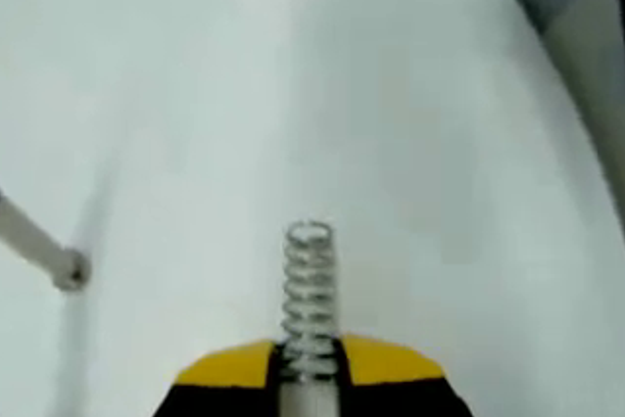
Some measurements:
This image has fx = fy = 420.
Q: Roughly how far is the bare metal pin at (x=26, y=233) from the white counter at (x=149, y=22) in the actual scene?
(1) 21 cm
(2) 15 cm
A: (2)
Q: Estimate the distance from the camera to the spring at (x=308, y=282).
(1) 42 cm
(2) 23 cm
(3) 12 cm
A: (3)
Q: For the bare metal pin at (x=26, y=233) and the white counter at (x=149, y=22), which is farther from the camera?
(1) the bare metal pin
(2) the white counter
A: (2)
